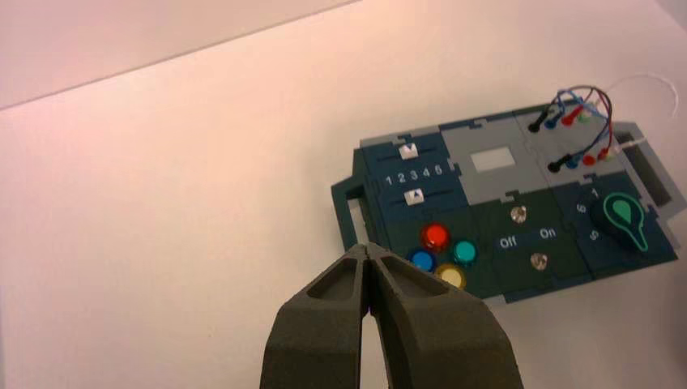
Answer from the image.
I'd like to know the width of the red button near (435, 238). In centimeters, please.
Probably around 3.0 cm.
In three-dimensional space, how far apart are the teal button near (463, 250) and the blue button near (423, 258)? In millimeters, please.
It's about 43 mm.
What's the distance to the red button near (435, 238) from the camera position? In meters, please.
It's 0.368 m away.
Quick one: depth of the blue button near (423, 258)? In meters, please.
Depth: 0.361 m.
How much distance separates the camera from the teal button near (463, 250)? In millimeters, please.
364 mm or so.
